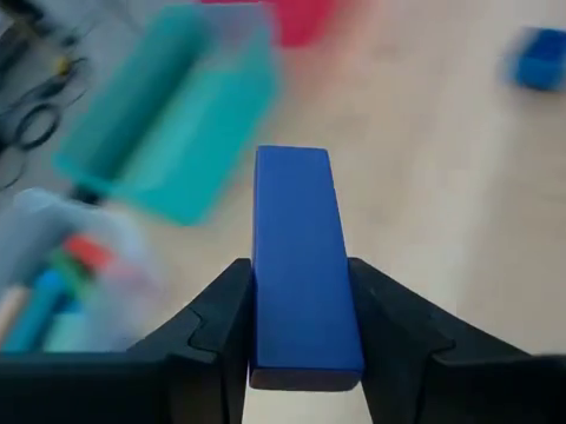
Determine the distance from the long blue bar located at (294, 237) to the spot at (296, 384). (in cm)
3.7

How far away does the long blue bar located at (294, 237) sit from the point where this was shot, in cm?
10.4

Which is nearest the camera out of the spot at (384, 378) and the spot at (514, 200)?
spot at (384, 378)

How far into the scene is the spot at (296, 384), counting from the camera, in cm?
8.6

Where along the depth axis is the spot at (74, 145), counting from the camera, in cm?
30.3

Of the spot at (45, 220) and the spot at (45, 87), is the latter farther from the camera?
Yep.

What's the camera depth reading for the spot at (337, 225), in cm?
10.9

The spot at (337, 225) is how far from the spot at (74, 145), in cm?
27.5

